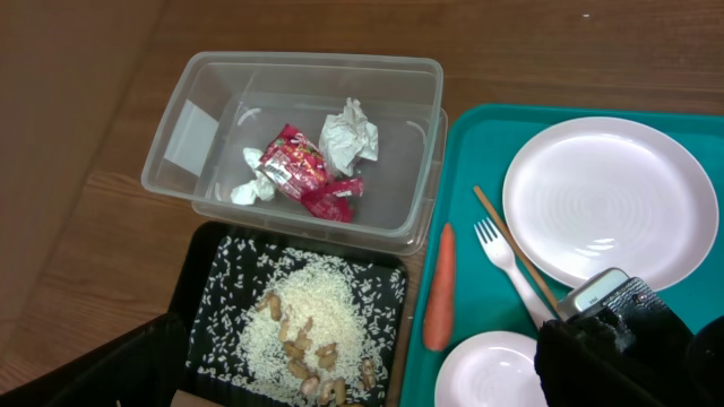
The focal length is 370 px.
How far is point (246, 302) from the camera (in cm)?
44.2
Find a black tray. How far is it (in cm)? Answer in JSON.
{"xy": [217, 390], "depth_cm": 41.8}
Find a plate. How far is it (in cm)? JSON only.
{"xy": [609, 198], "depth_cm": 37.4}
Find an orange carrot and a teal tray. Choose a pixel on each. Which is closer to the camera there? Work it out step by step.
Orange carrot: at (438, 322), depth ≈ 35.9 cm
Teal tray: at (493, 129), depth ≈ 43.0 cm
Depths: 35.9 < 43.0
Closer: orange carrot
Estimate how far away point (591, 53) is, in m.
0.433
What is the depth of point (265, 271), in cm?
44.8
